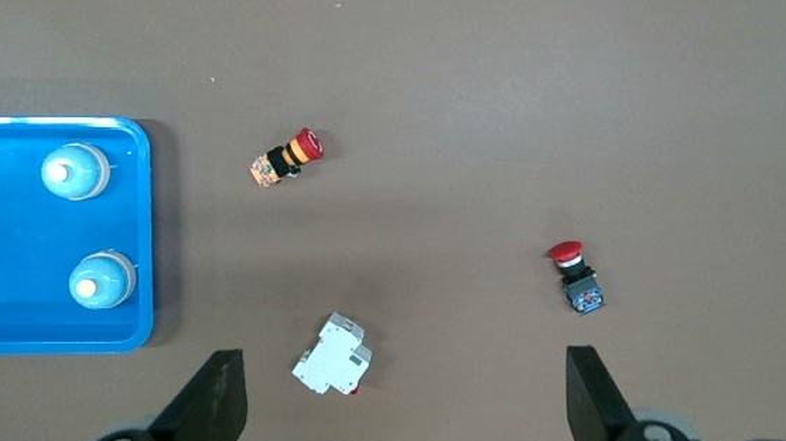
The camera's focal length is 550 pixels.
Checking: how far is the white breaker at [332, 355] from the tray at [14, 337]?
14.4 inches.
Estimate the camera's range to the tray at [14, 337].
24.4 inches.
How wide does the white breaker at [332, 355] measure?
2.5 inches.
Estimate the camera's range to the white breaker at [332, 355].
23.9 inches.
